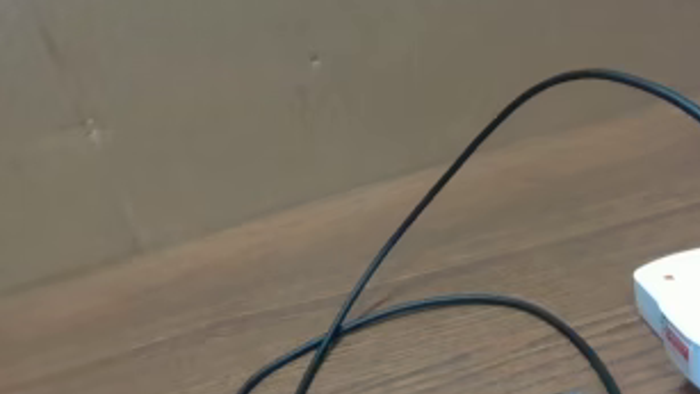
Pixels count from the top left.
Taking depth into account, what's the distance between the spot at pixel <619, 130> and the spot at pixel <215, 199>? Give it in cm.

~32.8 centimeters.

The spot at pixel <546, 67> — depth? Give it in cm.

~61.6 centimeters.

distance camera the spot at pixel <215, 21>
Give it in cm.

~57.8 centimeters.

Looking at this photo, what's the depth of the spot at pixel <215, 199>? Give it in cm.

~63.1 centimeters.

distance camera the spot at pixel <165, 199>
Give it in cm.

~62.7 centimeters.

Find the depth of the spot at pixel <525, 171>. Give it in cm.

~58.0 centimeters.

Compute the norm of the vector from the spot at pixel <165, 58> to the spot at pixel <165, 199>. Give it in cm.

~12.2 centimeters.

